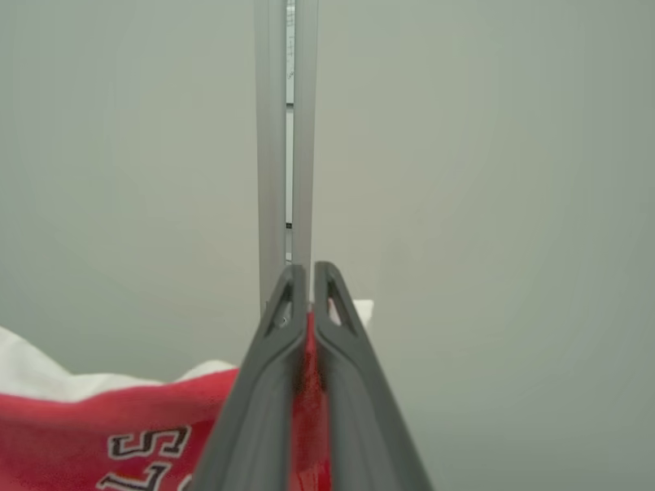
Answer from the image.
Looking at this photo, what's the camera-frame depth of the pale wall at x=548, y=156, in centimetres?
About 46.9 cm

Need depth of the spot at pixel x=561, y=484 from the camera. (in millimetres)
About 558 mm

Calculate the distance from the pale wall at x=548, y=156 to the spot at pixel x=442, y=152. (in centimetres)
About 11.4 cm

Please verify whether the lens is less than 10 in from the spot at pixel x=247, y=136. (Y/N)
N

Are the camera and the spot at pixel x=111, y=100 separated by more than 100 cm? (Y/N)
N

